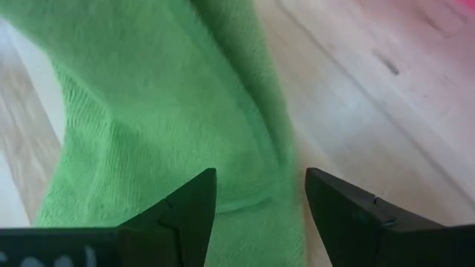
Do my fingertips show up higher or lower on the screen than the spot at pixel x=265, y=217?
higher
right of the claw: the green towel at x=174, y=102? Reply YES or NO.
NO
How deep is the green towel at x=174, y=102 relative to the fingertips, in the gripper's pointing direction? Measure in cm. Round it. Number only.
4
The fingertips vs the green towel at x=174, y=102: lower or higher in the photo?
lower
